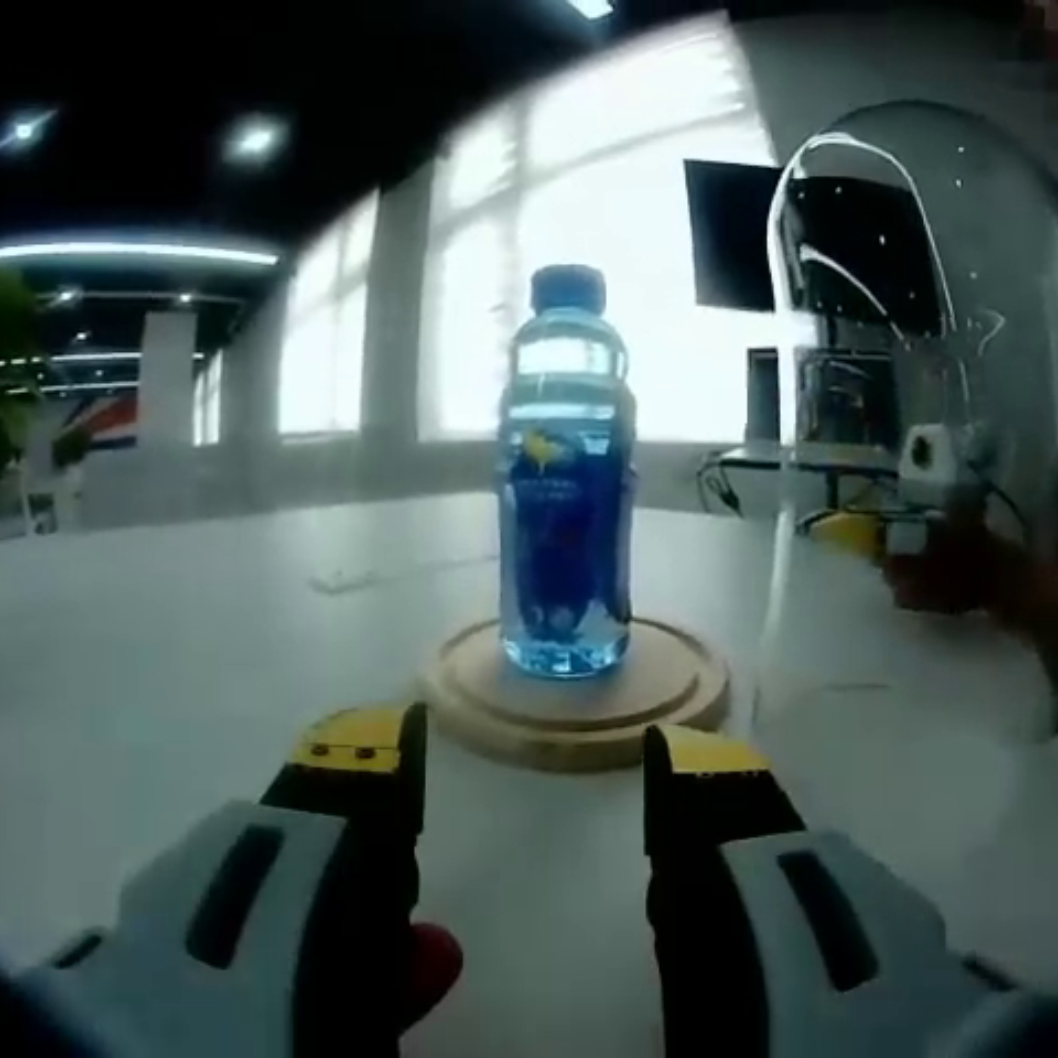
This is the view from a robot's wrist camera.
The blue Mizone bottle has a depth from the camera of 206 mm.
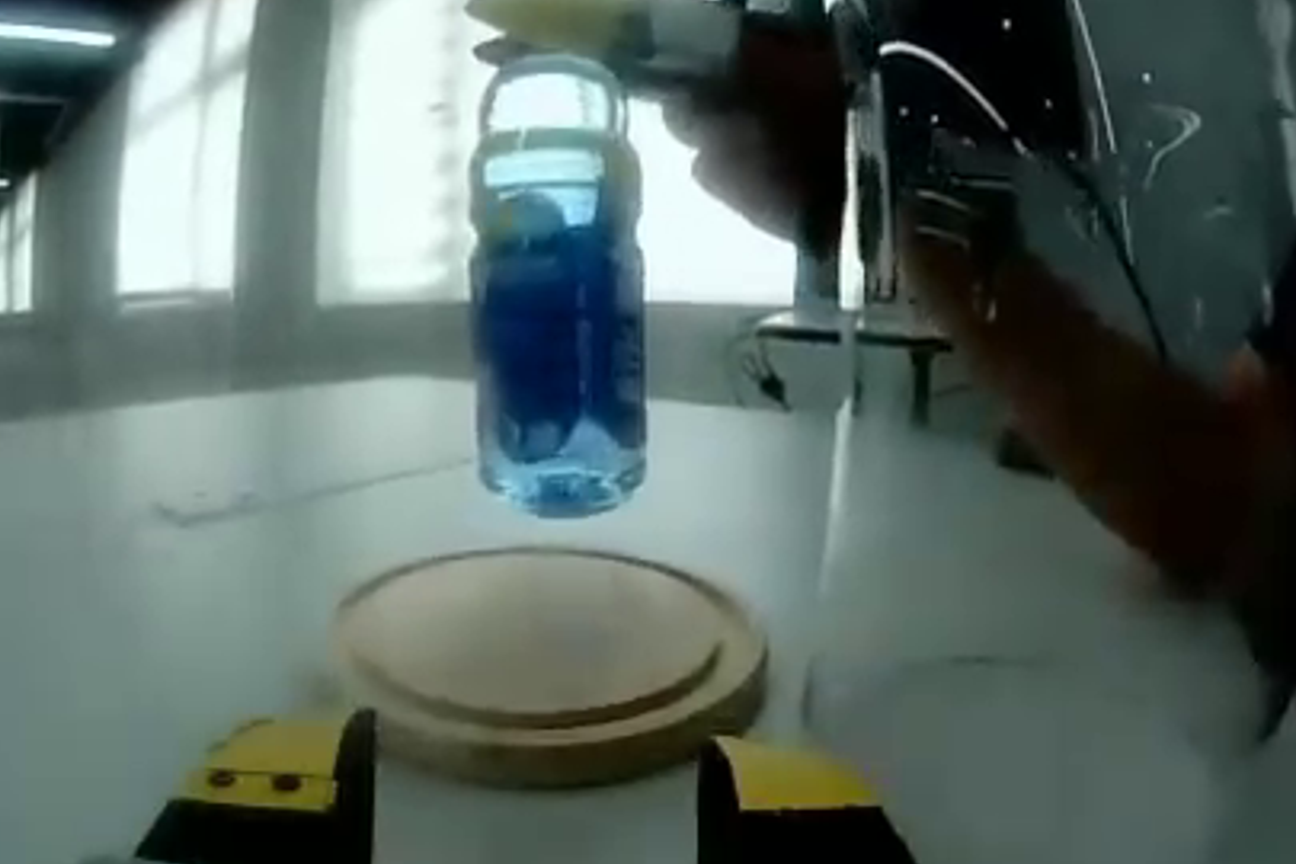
The bottle seen at (x=555, y=177) has a depth from the camera of 227 mm.
